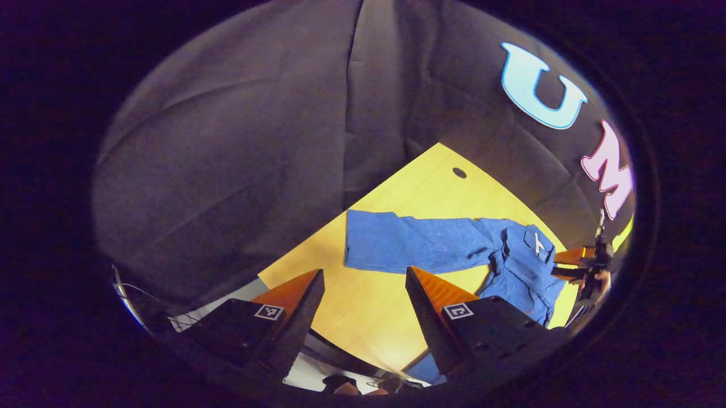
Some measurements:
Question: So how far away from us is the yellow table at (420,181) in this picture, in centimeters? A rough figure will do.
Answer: 50 centimeters

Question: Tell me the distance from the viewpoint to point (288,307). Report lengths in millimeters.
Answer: 82 millimeters

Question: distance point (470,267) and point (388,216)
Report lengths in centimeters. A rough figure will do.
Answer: 25 centimeters

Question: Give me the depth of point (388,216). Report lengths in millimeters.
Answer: 414 millimeters

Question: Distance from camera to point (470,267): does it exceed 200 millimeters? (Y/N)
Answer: Y

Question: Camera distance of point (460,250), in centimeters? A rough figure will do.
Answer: 38 centimeters

